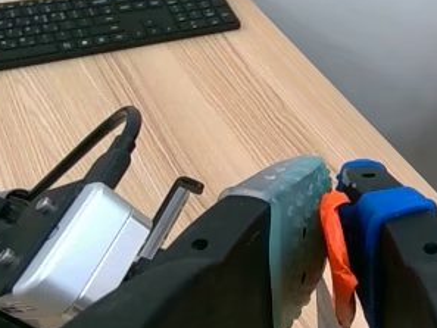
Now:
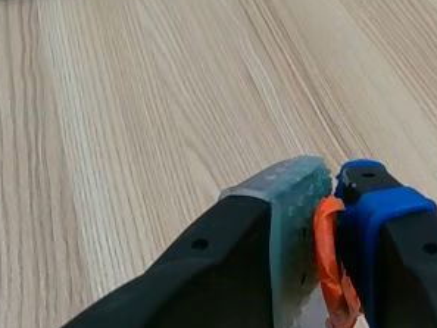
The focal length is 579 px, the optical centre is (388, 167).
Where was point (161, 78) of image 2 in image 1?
[44, 146]
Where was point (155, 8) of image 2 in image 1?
[36, 91]
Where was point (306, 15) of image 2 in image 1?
[162, 91]
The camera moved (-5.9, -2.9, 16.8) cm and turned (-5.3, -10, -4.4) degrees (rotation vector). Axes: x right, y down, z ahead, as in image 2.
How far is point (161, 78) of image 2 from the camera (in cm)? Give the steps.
In image 1: (44, 146)
Lens distortion: too large to triangulate
Estimated depth ≈ 44.0 cm
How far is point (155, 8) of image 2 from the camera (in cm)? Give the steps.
In image 1: (36, 91)
Lens distortion: too large to triangulate
Estimated depth ≈ 49.3 cm
